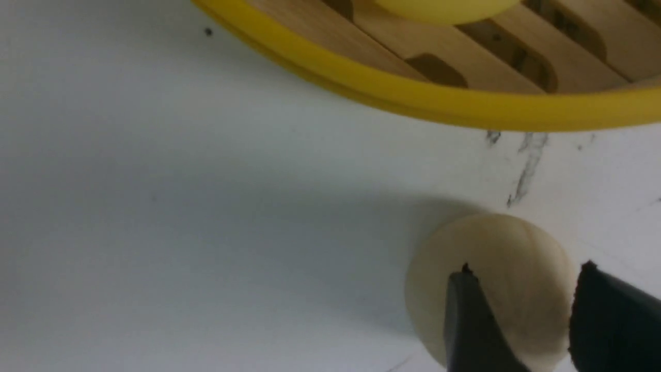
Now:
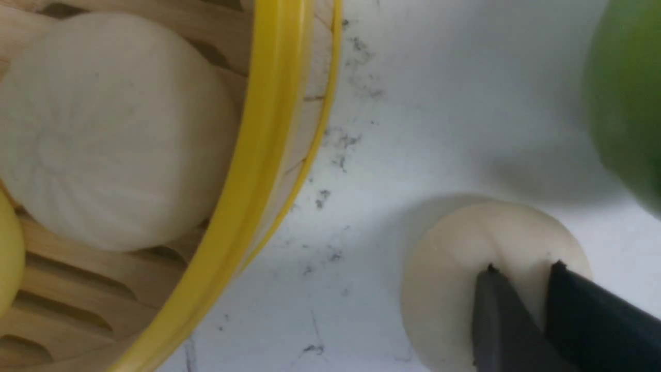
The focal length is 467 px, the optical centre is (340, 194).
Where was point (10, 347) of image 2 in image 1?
[420, 70]
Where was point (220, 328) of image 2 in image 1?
[584, 146]
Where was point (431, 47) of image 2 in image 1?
out of view
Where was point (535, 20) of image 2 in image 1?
out of view
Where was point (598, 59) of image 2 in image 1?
out of view
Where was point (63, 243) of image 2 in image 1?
out of view
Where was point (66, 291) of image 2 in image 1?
[530, 22]
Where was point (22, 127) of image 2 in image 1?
out of view
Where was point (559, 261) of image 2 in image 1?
on the gripper
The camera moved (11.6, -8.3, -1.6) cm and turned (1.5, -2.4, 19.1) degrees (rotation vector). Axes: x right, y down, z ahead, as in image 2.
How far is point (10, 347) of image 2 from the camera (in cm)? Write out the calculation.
In image 1: (420, 70)
Lens distortion: small
Corrected for the turn = (420, 70) rotated by (-1.5, 2.4, -19.1) degrees = (396, 60)
Shift in x = 396 - 10 = 386 px
Pixels from centre = 396 - 340 = 56 px
Depth = (focal length * move right - pixels from centre * move ahead) / shift = (467 * 11.6 - 56 * (-1.6)) / 386 = (5417.2 - (-89.6)) / 386 = 5506.8 / 386 = 14.3 cm
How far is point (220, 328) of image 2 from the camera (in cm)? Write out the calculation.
In image 1: (584, 146)
Lens distortion: small
Corrected for the turn = (584, 146) rotated by (-1.5, 2.4, -19.1) degrees = (580, 75)
Shift in x = 580 - 220 = 360 px
Pixels from centre = 580 - 340 = 240 px
Depth = (focal length * move right - pixels from centre * move ahead) / shift = (467 * 11.6 - 240 * (-1.6)) / 360 = (5417.2 - (-384)) / 360 = 5801.2 / 360 = 16.1 cm
